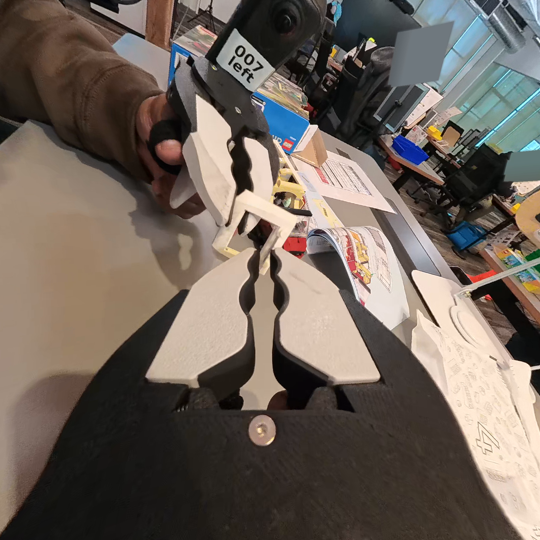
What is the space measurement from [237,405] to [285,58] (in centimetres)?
27.0

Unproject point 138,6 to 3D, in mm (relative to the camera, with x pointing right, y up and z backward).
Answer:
(-1402, 2812, -2468)

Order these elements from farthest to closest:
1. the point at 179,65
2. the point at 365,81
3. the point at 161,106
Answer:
the point at 365,81 > the point at 161,106 > the point at 179,65

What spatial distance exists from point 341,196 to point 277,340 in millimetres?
493

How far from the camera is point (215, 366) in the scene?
0.067 metres

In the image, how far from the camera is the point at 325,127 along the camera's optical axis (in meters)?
2.366

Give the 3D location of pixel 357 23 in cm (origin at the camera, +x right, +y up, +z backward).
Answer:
(164.8, 462.3, -439.1)

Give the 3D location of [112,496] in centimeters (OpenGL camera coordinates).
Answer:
(-2.7, -3.9, -4.1)

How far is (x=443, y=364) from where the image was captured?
27.4cm

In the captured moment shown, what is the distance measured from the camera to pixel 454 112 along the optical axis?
4.475 metres

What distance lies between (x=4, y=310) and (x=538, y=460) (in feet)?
1.859

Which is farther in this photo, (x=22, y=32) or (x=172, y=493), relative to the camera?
(x=22, y=32)

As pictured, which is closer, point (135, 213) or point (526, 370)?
point (135, 213)

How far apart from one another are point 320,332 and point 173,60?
1.694 ft

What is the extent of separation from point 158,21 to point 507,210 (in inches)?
176.05

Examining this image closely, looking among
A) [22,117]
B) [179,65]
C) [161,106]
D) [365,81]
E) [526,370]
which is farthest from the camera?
[365,81]

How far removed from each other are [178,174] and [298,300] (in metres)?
0.139

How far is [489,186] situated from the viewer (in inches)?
120.80

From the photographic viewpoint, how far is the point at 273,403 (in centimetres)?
19.7

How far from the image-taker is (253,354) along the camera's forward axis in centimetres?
8.2

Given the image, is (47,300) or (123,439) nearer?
(123,439)

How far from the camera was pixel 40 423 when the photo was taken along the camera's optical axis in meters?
0.133

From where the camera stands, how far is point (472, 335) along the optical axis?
1.298 feet
